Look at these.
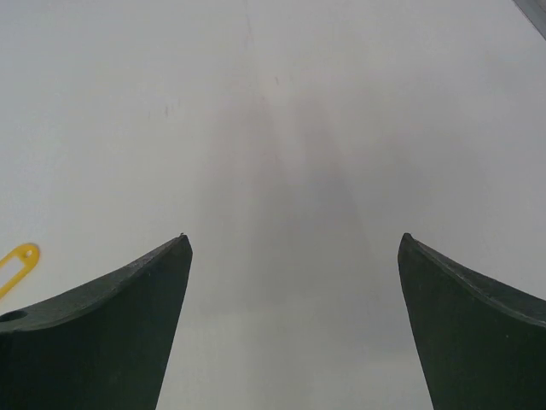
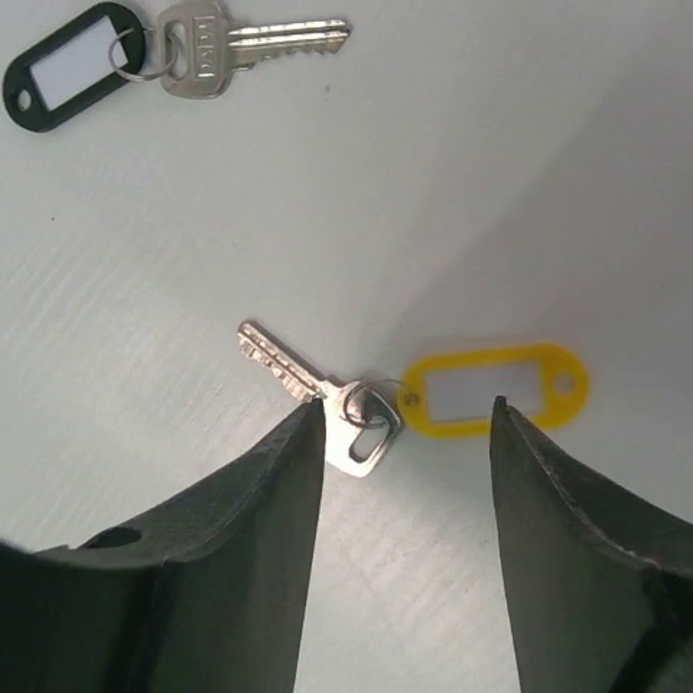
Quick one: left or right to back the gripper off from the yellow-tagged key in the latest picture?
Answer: left
